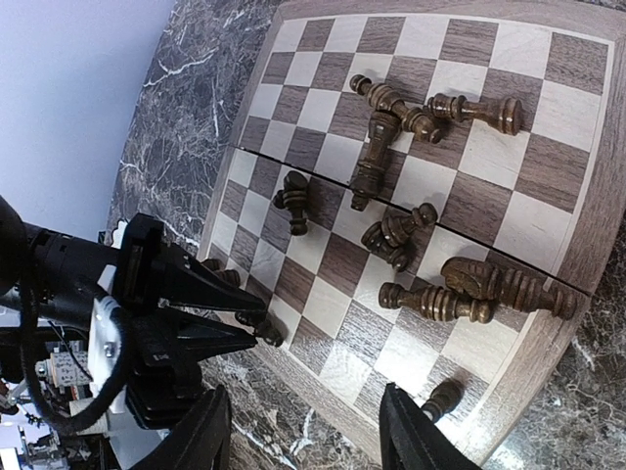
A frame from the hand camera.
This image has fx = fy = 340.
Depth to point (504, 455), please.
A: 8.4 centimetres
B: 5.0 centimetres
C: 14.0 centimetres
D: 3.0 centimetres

C

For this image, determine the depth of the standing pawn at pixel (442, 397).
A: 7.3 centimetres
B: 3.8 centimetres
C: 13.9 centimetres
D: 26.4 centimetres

C

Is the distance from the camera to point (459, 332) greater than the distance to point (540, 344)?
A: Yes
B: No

A

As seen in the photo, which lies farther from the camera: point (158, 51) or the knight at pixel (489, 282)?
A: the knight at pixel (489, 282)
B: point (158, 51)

B

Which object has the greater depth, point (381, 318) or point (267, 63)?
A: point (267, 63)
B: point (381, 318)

A

